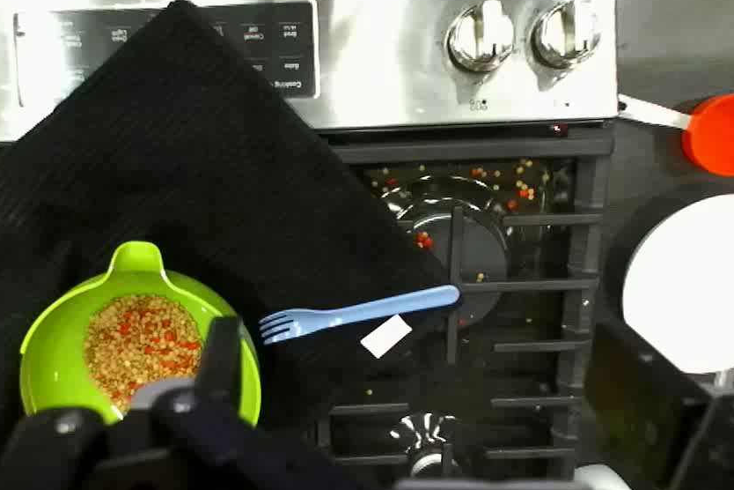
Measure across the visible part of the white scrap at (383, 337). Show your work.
True size ~ 4.0 cm
Opposite edges: (369, 350), (403, 320)
Size in the image = sqrt((403 - 369)**2 + (350 - 320)**2) = 45 px
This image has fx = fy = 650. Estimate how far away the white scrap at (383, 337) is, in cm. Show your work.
Depth = focal length * true size / size in the image = 650 * 4.0 / 45 = 57.8 cm
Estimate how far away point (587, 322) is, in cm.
60.8
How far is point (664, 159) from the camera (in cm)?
66.1
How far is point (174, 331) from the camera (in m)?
0.555
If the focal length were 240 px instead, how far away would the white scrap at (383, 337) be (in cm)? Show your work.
Depth = focal length * true size / size in the image = 240 * 4.0 / 45 = 21.3 cm
